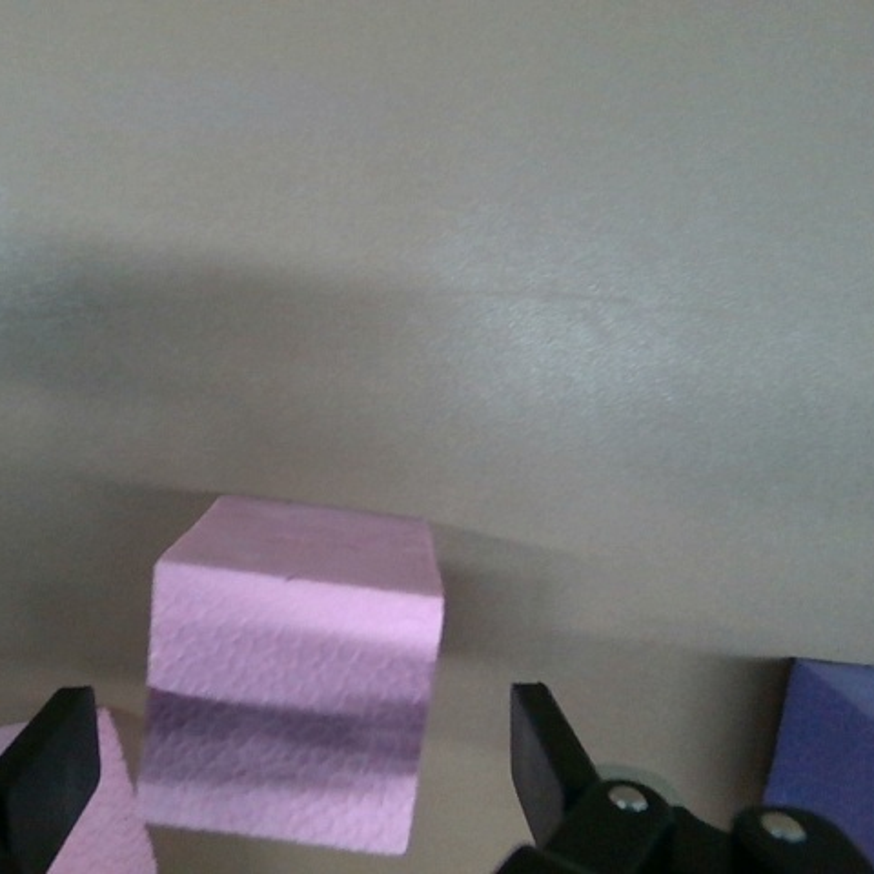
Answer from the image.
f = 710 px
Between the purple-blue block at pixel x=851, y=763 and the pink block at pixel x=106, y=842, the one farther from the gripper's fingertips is the purple-blue block.
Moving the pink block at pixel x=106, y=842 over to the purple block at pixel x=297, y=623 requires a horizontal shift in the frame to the right.
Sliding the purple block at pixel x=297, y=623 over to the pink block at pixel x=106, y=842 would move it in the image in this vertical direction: down.
